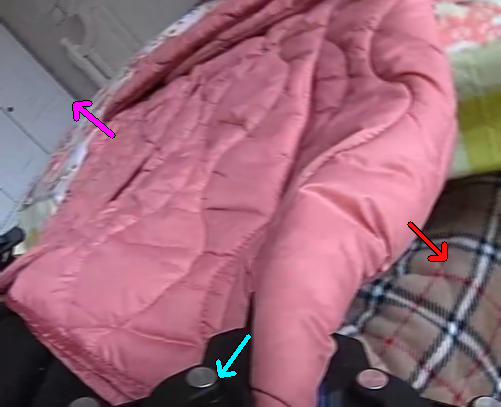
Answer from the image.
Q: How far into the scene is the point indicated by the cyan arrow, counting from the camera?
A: The point indicated by the cyan arrow sits 8.4cm from the camera.
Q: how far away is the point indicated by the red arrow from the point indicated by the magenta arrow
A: distance from the point indicated by the magenta arrow to the point indicated by the red arrow is roughly 270.1cm
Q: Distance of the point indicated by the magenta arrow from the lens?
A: The point indicated by the magenta arrow is at a depth of 243.7cm.
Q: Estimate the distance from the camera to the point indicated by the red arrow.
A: The depth of the point indicated by the red arrow is 25.6cm.
